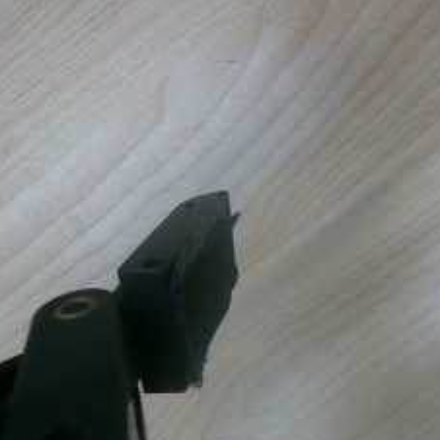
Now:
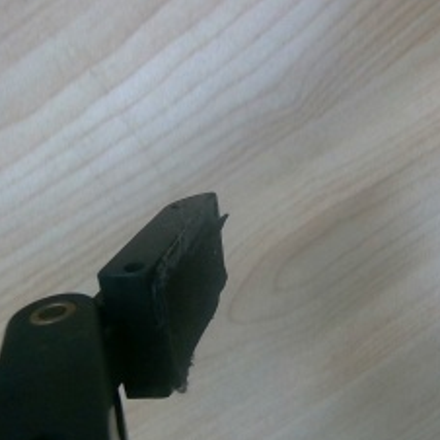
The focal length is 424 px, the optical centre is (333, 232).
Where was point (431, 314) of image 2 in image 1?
[396, 432]
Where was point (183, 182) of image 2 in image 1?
hidden
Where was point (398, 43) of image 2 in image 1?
[349, 175]
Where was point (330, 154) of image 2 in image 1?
[291, 283]
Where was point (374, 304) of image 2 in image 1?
[341, 425]
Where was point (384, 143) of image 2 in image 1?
[342, 269]
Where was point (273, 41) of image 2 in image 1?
[233, 180]
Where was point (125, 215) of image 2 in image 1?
hidden
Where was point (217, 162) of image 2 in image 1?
hidden
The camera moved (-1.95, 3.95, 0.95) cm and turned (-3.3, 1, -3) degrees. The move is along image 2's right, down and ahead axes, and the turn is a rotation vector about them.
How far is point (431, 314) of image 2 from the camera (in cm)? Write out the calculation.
Same point in image 1: (396, 432)
Lens distortion: small
With the camera's turn undone = (396, 432) rotated by (3.3, -1, 3) degrees = (377, 405)
Shift in y = 405 − 314 = 91 px
Pixels from centre = 405 − 232 = 173 px
Depth = (focal length × move down − pixels from centre × move ahead) / shift = (424 × 3.95 − 173 × 0.95) / 91 = (1674.8 − 164.35) / 91 = 1510.45 / 91 = 16.6 cm
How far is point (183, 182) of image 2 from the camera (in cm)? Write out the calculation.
Same point in image 1: hidden, so can't triangulate
Depth by eye ≈ 16.3 cm
